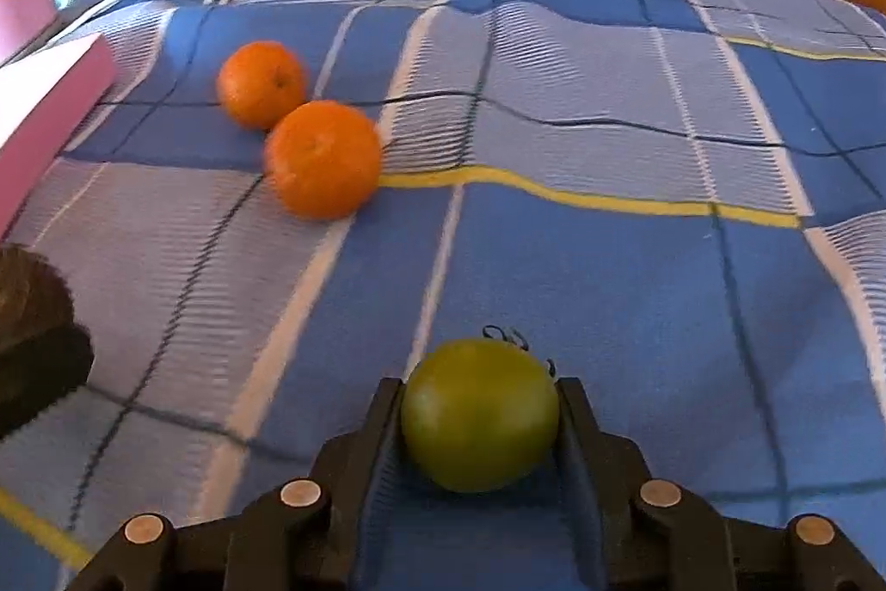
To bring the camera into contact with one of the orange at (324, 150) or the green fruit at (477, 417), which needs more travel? the orange
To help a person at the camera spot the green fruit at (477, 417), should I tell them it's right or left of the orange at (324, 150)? right
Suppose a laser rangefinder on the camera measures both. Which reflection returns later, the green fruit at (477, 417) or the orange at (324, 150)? the orange
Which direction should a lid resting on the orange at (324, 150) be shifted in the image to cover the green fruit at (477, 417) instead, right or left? right
